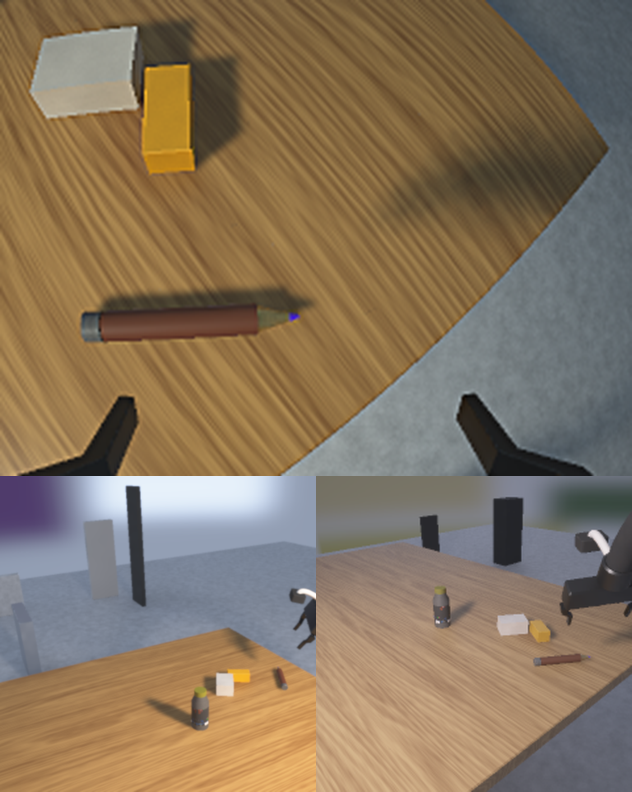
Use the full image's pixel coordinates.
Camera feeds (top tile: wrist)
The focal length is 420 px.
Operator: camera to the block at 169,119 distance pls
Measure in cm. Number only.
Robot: 23.9
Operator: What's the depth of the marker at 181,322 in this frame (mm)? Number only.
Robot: 219
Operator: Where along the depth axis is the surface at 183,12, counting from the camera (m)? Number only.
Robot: 0.300
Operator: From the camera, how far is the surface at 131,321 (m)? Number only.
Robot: 0.213
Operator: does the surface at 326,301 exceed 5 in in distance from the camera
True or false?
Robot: True
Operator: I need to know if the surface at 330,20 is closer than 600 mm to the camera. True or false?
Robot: True
